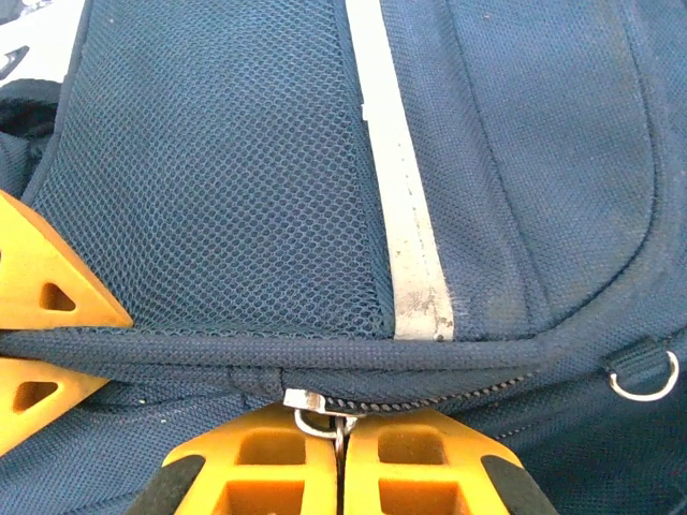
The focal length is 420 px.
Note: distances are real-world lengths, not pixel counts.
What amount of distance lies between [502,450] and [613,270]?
0.040m

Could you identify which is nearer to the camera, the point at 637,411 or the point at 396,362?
the point at 396,362

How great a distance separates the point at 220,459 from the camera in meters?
0.063

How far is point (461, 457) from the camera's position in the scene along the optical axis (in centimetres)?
6.4

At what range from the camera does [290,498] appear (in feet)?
0.197

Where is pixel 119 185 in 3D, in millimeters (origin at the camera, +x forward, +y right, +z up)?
(105, -55, 18)

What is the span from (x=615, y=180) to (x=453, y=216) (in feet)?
0.115

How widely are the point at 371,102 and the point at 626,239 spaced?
5.9cm

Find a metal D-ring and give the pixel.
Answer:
(644, 376)

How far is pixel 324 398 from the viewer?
72 mm

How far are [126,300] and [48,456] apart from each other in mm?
48

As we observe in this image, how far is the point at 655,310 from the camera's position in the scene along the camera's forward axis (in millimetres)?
82

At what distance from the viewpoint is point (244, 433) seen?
71 millimetres

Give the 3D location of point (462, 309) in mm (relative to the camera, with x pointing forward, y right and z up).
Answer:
(74, 21, -10)

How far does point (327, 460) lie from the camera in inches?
2.48

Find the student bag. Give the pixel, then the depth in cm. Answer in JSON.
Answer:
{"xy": [236, 182], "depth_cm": 9.8}

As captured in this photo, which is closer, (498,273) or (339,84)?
(498,273)

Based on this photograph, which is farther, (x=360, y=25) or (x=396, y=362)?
(x=360, y=25)

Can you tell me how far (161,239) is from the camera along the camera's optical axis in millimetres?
96
